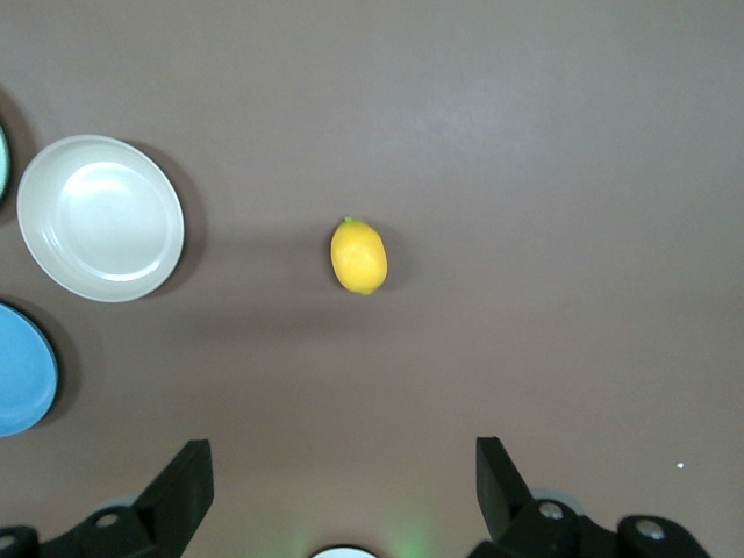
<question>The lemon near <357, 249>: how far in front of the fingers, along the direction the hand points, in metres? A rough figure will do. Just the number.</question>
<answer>0.35</answer>
